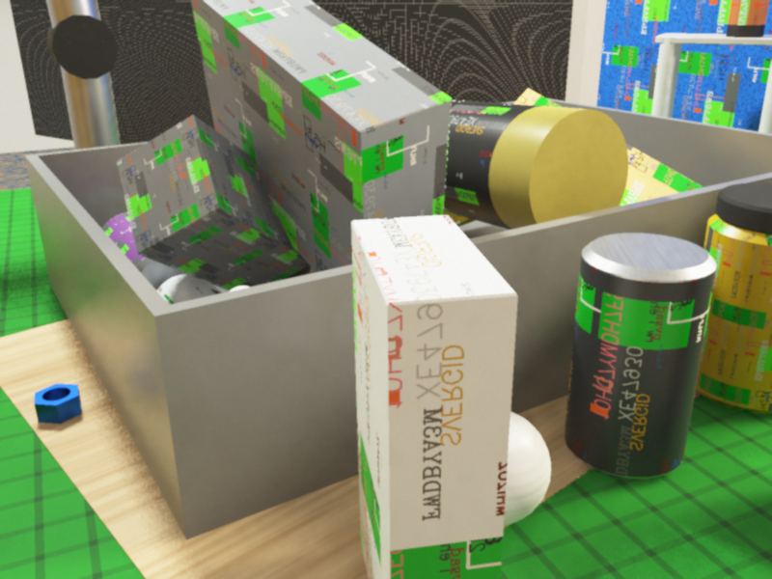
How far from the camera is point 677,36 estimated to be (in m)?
0.963

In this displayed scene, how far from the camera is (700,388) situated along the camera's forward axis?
47.3 centimetres

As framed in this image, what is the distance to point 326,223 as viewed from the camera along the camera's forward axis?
0.471 meters

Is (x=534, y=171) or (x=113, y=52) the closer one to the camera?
(x=534, y=171)

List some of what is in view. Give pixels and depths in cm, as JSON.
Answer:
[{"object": "nut", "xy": [58, 403], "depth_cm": 45.2}]

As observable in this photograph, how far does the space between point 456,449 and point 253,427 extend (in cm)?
14.9

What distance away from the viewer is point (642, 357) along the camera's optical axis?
0.366 meters

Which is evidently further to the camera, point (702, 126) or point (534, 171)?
point (702, 126)

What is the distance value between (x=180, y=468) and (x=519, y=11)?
9.297 ft

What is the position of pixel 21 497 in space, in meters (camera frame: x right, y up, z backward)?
(-0.194, -0.111, -0.391)

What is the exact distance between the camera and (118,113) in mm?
4396

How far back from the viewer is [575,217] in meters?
0.441

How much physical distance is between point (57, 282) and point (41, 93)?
4.760m

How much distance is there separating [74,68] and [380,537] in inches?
26.06

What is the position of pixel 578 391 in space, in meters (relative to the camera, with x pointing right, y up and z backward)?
(0.105, -0.055, -0.399)

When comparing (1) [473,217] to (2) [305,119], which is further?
(1) [473,217]

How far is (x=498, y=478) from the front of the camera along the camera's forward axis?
246 millimetres

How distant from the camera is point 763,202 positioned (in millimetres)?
426
